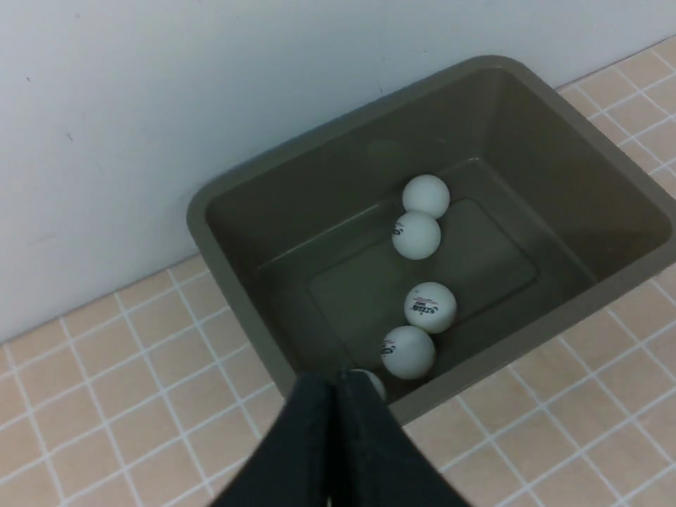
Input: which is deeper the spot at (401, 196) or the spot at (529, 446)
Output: It would be the spot at (401, 196).
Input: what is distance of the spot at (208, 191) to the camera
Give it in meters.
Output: Somewhere near 0.473 meters.
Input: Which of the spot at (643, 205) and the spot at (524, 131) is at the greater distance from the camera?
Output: The spot at (524, 131) is the farther one.
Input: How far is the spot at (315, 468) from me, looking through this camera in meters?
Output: That's 0.083 meters.
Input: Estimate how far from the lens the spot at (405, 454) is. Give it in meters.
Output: It's roughly 0.086 meters from the lens.
